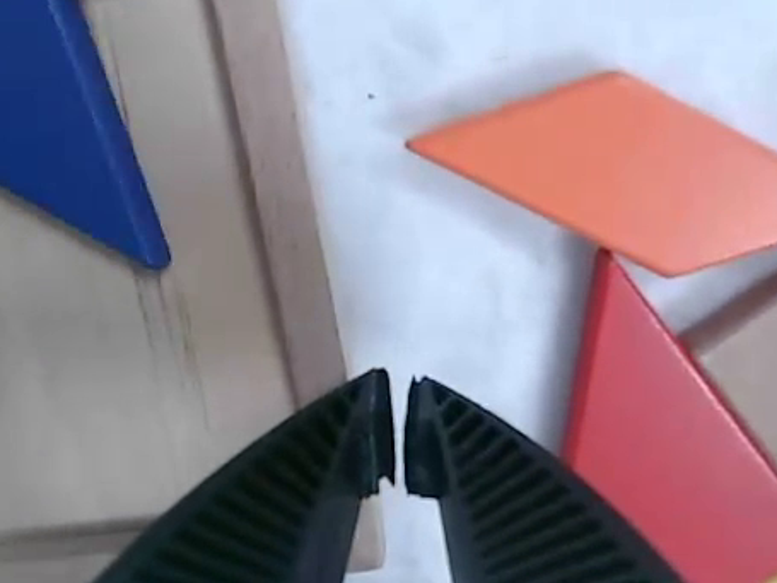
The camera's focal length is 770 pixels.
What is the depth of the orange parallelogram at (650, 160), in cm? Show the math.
Actual size ≈ 2.6 cm
Opposite edges: (606, 249), (680, 101)
Size in the image = √((680 - 606)² + (249 - 101)²) = 165 px
Depth = focal length × actual size / size in the image = 770 × 2.6 / 165 = 12.1 cm
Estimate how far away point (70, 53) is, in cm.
12.2
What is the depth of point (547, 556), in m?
0.090
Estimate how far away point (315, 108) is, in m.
0.131
